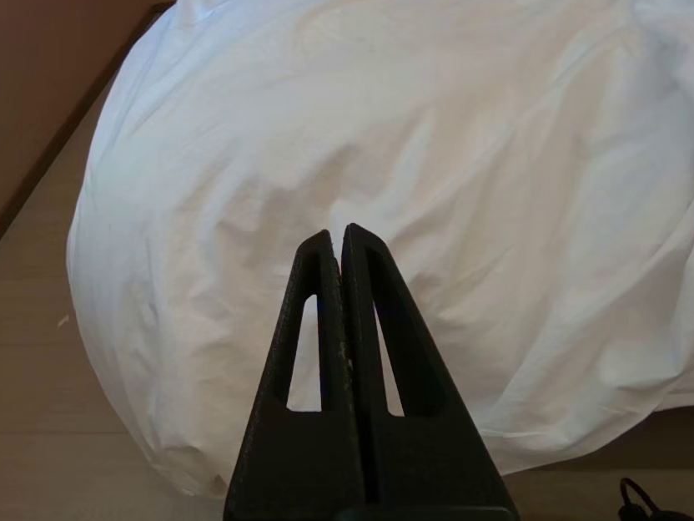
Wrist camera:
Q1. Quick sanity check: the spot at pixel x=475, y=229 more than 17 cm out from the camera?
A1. yes

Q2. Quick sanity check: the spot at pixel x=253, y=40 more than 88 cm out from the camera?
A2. no

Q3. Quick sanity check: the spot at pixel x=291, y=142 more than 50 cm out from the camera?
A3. no

